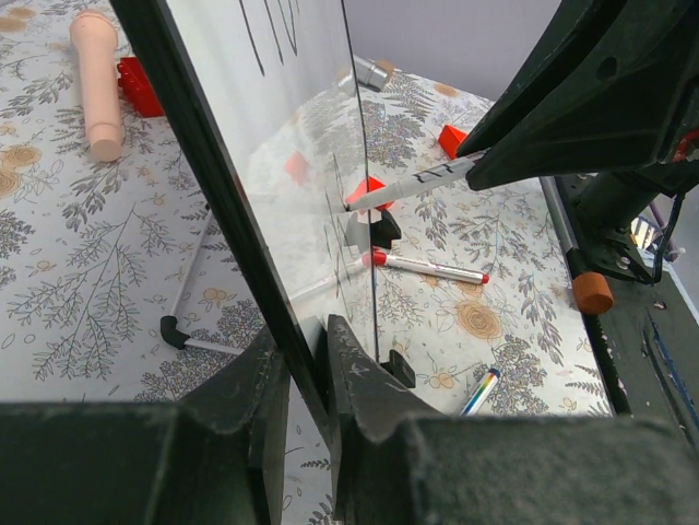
<question>Taking the point at (179, 57) as the closer one, how much farther is the point at (61, 121)? Use a full sentence.</question>
<answer>The range offset of the point at (61, 121) beyond the point at (179, 57) is 361 millimeters.</answer>
<question>Say the depth of the point at (476, 388). Use a full sentence.</question>
<answer>From the viewpoint of this photo, the point at (476, 388) is 355 millimeters away.</answer>
<question>How far is the point at (179, 57) to the point at (285, 60)? Use a full sentence.</question>
<answer>Measured point to point, the point at (179, 57) and the point at (285, 60) are 68 millimeters apart.</answer>
<question>How far do you reckon the point at (544, 491) is from the point at (394, 111)? Use a full sentence.</question>
<answer>Between the point at (544, 491) and the point at (394, 111), the distance is 655 millimeters.</answer>
<question>Is it the point at (394, 111) or the point at (285, 60) that's closer to the camera? Use a full sentence.</question>
<answer>The nearer to the camera, of the point at (394, 111) and the point at (285, 60), is the point at (285, 60).</answer>
<question>How far apart, point to point, are the point at (61, 121) and the point at (476, 388)? Use a full sentence.</question>
<answer>Measured point to point, the point at (61, 121) and the point at (476, 388) are 437 millimeters apart.</answer>
